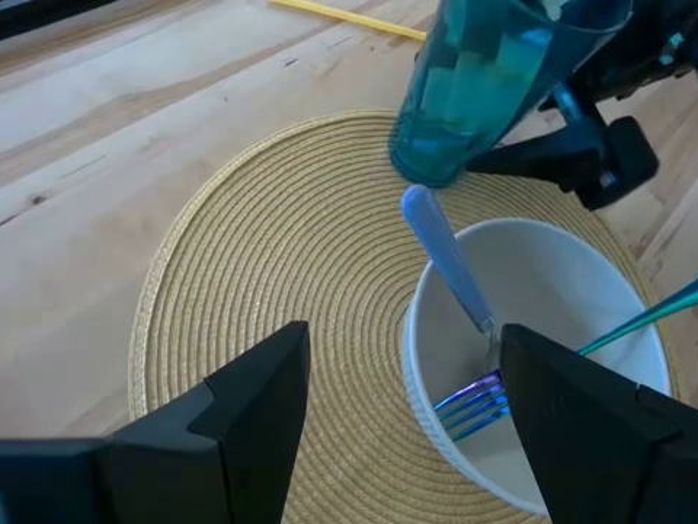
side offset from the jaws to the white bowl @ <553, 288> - Right 11.5 centimeters.
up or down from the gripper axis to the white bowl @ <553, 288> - Down.
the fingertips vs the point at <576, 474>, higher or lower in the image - Higher.
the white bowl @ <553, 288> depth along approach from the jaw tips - 20.4 centimeters.
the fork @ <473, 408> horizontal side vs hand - Right.
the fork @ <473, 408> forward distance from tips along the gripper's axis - 16.0 centimeters.
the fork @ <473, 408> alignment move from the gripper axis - Right 5.6 centimeters, down 13.5 centimeters.
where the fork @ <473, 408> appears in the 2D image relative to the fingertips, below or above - Below.
